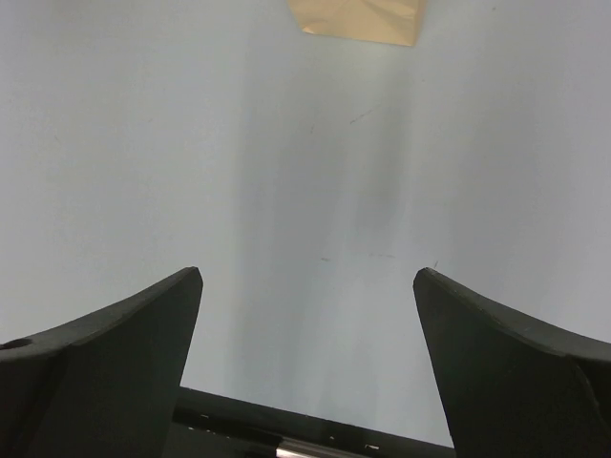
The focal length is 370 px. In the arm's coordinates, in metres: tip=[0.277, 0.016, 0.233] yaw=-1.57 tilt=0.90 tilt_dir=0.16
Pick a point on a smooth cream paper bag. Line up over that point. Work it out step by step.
Smooth cream paper bag: pixel (385, 21)
Going straight down, the gripper lands at: (353, 247)
Error right in the image ≈ 0.032 m
Error up in the image ≈ 0.188 m
Image right, in the arm's axes = (cos(yaw), sin(yaw)) = (cos(-1.57), sin(-1.57)) = (0.001, -1.000)
Image up, in the arm's axes = (-sin(yaw), cos(yaw)) = (1.000, 0.001)
Move = error right · image right + error up · image up = 0.032 · (0.001, -1.000) + 0.188 · (1.000, 0.001) = (0.188, -0.032) m
Target = tip + move = (0.277, 0.016) + (0.188, -0.032) = (0.465, -0.016) m
Distance to move = √(0.188² + (-0.032)²) = 0.191 m
Lined up to begin with (within 0.02 m)? 0.191 ≥ 0.02, so no
